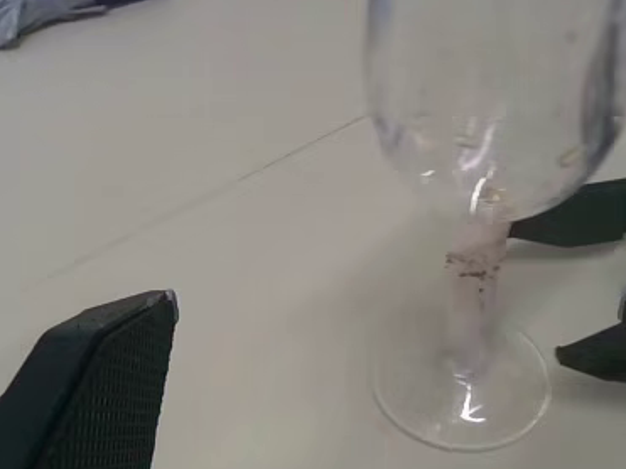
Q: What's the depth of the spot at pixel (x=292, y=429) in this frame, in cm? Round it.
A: 23cm
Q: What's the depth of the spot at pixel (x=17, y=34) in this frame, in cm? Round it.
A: 51cm
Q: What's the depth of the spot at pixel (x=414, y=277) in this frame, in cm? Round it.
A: 29cm
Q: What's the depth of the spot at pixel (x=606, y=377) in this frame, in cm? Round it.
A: 23cm
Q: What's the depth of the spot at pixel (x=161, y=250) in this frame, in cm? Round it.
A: 31cm
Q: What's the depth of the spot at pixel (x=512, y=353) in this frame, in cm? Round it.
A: 25cm
